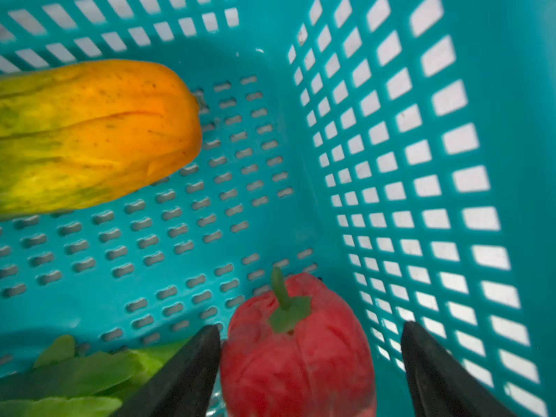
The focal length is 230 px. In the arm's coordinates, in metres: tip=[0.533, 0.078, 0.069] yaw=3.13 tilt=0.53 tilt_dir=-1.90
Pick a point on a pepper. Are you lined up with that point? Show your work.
Pepper: pixel (296, 360)
Going straight down, the gripper lands at: (306, 335)
Gap right in the image: about -0.006 m
Gap up in the image: about -0.002 m
Image right, in the arm's axes = (cos(yaw), sin(yaw)) = (cos(3.13), sin(3.13)) = (-1.000, 0.012)
Image up, in the arm's axes = (-sin(yaw), cos(yaw)) = (-0.012, -1.000)
Move = gap right * image right + gap up * image up = -0.006 * (-1.000, 0.012) + (-0.002) * (-0.012, -1.000) = (0.006, 0.002) m
Target = tip + move = (0.533, 0.078) + (0.006, 0.002) = (0.539, 0.080) m
Distance to move = sqrt(0.006^2 + 0.002^2) = 0.006 m
Lined up (within 0.02 m)? 0.006 < 0.02, so yes
